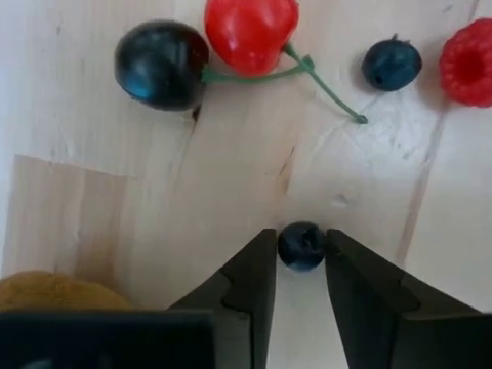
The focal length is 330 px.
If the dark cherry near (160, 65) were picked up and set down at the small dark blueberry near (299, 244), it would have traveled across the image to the right.
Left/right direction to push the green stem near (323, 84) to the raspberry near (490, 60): right.
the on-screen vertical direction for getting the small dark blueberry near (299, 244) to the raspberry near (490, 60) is up
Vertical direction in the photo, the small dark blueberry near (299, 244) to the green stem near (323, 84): up.
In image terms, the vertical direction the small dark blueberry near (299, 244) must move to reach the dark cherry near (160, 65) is up.
